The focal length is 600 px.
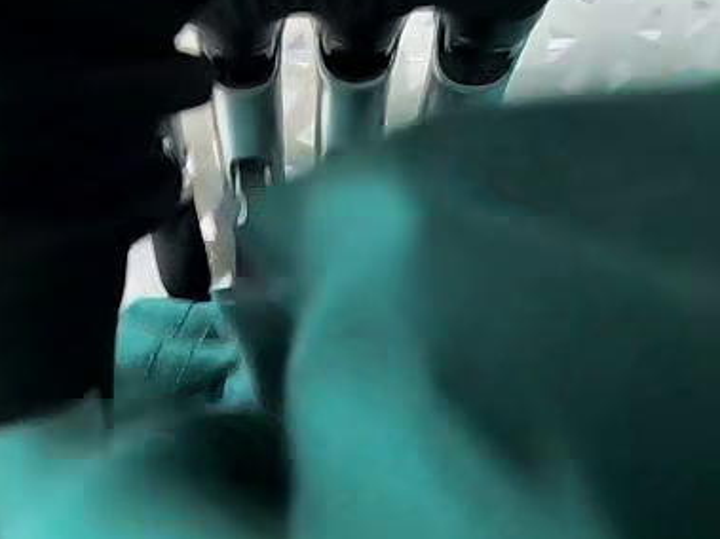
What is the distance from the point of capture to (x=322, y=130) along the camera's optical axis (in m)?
0.120

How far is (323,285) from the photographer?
7.3cm

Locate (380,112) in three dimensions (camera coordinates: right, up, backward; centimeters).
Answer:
(0.4, 2.9, -11.8)

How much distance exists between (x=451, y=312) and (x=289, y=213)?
0.093 feet

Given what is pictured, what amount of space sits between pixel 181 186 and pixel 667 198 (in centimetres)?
7.0

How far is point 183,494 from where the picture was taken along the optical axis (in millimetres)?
50

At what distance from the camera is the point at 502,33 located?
111 millimetres

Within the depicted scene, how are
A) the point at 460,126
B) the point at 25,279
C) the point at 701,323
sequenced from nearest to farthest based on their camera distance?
the point at 25,279 → the point at 701,323 → the point at 460,126

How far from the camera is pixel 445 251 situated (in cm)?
7.9

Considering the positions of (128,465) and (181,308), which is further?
(181,308)

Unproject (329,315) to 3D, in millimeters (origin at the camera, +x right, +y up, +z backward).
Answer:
(-4, -5, -69)

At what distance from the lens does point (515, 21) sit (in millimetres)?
110

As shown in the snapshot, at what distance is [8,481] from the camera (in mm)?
51

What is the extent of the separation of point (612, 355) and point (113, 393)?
56 millimetres

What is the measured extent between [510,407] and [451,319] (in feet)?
0.042

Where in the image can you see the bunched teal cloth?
[574,424]

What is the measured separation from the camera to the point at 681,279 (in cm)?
7.8
